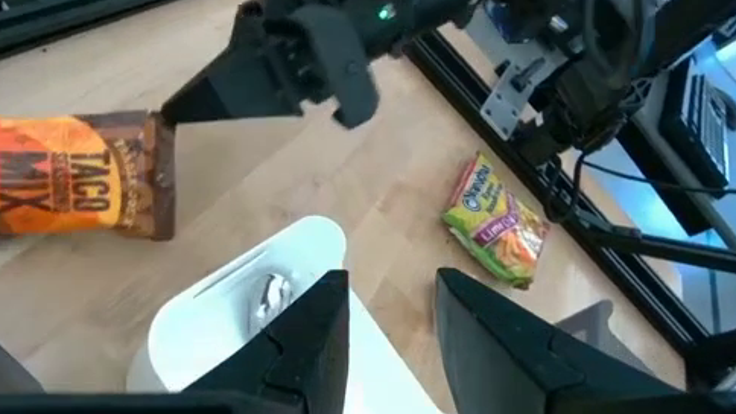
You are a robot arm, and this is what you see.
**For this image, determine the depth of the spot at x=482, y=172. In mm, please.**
541 mm

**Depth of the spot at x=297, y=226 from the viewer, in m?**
0.284 m

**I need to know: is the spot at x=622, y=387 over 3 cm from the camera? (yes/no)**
yes

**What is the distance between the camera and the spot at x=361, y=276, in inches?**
16.0 in

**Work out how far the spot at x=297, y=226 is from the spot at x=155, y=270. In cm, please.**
10.0 cm

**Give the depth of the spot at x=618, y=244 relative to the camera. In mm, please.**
634 mm

